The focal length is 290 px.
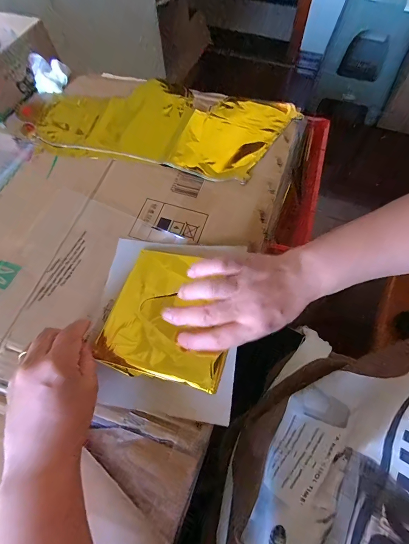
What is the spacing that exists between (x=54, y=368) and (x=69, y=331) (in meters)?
0.046

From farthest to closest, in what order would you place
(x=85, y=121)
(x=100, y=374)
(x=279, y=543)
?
(x=85, y=121)
(x=100, y=374)
(x=279, y=543)

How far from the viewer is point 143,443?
0.939ft

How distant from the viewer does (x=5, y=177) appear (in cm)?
44.1

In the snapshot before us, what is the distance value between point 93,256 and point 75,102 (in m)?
0.313

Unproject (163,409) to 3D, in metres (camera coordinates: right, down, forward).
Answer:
(-0.041, 0.137, 0.292)

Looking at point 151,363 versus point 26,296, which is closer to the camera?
point 151,363

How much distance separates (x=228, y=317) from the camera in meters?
0.252

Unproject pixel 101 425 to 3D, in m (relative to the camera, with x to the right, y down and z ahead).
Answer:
(-0.103, 0.154, 0.292)

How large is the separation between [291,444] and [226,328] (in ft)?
0.580

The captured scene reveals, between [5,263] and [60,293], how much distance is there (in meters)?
0.089

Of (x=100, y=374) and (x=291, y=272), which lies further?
(x=100, y=374)

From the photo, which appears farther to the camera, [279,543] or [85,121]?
[85,121]

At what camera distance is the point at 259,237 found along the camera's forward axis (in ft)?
1.249

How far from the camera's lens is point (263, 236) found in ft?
1.257

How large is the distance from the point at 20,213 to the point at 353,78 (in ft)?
5.878

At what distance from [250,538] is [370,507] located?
18.3 centimetres

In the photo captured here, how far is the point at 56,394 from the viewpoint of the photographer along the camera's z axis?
0.223 m

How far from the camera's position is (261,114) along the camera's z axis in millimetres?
463

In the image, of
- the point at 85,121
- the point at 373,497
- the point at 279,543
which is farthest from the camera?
the point at 85,121

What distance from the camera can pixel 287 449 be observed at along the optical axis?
32.5 centimetres

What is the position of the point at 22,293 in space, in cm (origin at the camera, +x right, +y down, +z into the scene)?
(-21.8, 2.6, 35.0)

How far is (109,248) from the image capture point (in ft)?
1.226
